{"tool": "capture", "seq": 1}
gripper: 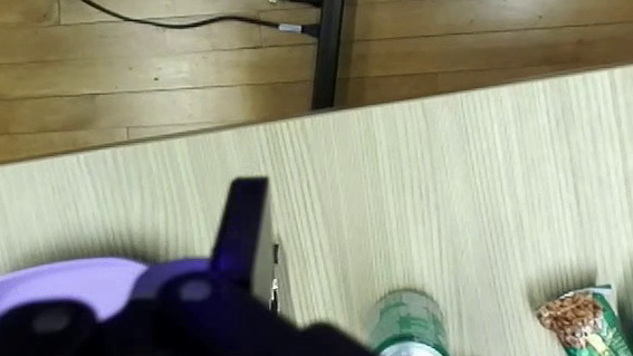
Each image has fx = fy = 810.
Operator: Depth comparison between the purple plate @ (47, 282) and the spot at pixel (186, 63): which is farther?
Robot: spot at pixel (186, 63)
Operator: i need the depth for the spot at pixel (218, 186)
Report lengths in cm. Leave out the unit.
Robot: 60.9
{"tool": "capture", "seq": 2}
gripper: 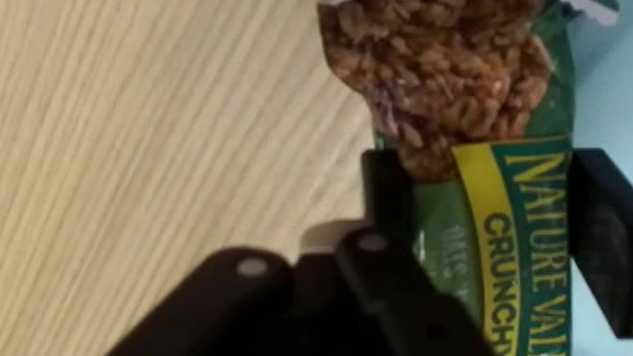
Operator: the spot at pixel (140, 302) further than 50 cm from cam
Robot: Nope
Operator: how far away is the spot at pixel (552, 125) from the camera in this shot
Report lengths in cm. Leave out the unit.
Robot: 15.3
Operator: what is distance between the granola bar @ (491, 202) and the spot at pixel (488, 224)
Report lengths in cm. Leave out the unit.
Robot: 0.4
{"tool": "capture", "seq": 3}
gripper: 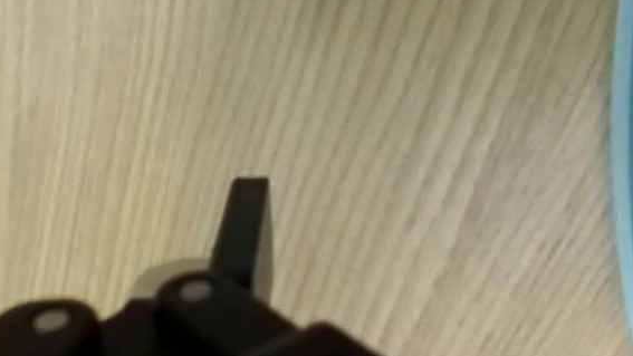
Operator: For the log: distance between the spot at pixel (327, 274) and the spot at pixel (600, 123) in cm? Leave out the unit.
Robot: 9.1
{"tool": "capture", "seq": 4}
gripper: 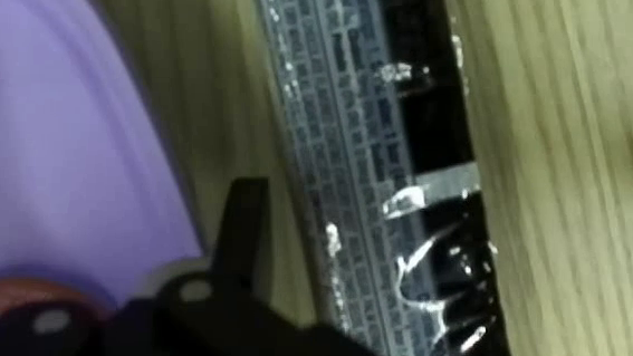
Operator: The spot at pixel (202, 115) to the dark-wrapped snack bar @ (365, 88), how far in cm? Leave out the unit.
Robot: 4.3
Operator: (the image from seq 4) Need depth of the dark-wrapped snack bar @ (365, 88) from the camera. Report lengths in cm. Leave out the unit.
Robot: 15.7
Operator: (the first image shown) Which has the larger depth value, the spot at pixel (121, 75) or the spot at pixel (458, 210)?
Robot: spot at pixel (121, 75)
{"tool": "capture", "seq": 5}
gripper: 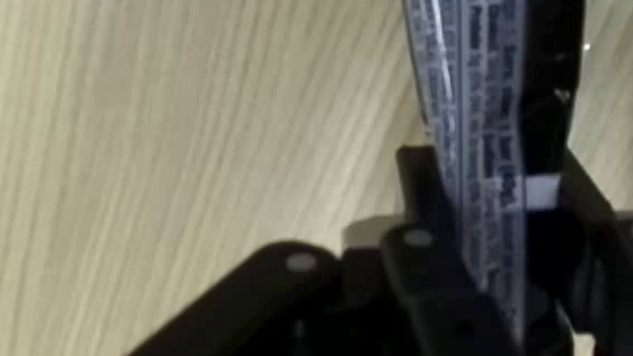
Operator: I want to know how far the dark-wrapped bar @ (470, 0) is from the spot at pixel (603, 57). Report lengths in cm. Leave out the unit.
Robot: 10.3
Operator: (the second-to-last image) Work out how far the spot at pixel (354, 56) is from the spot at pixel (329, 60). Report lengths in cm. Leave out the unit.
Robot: 0.5
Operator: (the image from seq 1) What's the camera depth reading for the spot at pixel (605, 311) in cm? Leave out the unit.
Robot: 57.9
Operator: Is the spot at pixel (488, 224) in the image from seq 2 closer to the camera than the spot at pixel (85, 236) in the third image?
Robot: Yep
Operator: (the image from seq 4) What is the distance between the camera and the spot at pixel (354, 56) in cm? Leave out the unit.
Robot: 15.6
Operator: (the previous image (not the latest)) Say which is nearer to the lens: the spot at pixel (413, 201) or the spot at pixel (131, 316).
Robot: spot at pixel (131, 316)
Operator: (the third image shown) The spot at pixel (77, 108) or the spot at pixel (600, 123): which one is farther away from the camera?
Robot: spot at pixel (77, 108)
